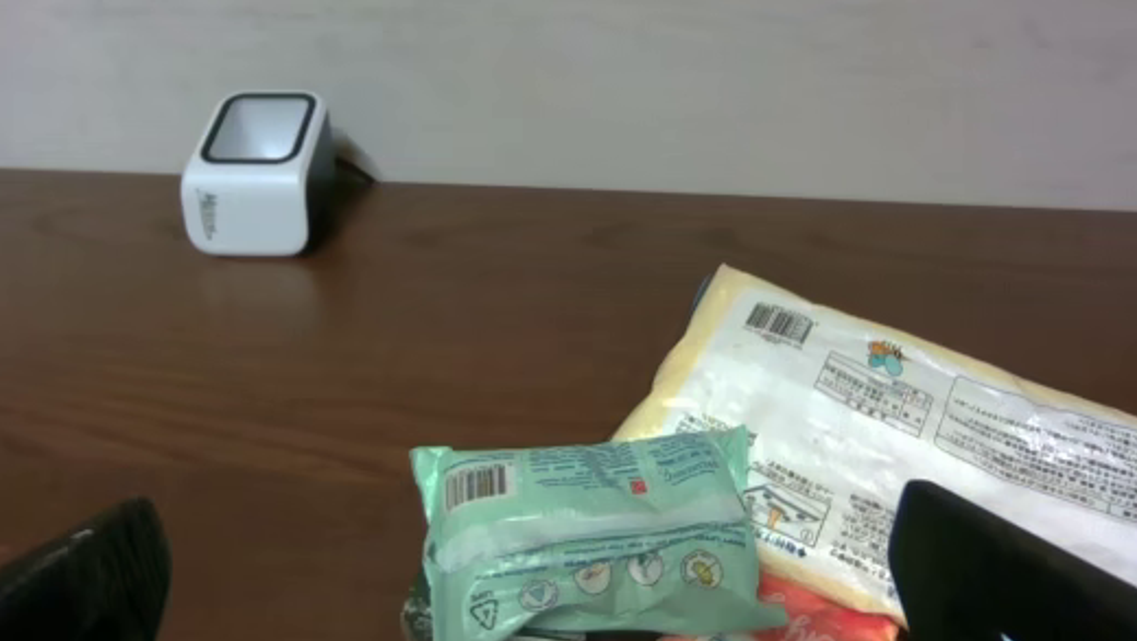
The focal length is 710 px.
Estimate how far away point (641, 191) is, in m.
0.618
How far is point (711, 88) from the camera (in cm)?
57.2
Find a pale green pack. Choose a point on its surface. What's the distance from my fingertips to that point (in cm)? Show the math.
Where the fingertips would meet: at (514, 559), depth ≈ 9.5 cm
Pale green pack: at (589, 539), depth ≈ 23.0 cm
Ahead = object depth - fingertip depth = 23.0 - 9.5 = 13.5 cm
Right of the fingertips ≈ 2.4 cm
Down from the fingertips ≈ 4.3 cm
Distance = √(ahead² + right² + down²) = √(13.5² + 2.4² + 4.3²) = 14.4 cm
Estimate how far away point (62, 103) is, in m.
0.620
